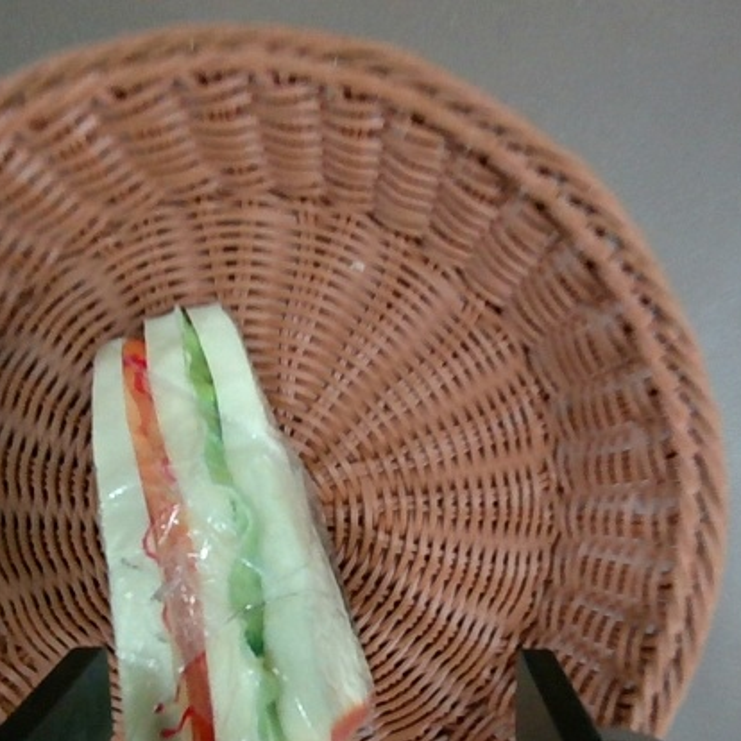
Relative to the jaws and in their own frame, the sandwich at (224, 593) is 0.9 inches to the left, 0.6 inches up and 0.1 inches forward.
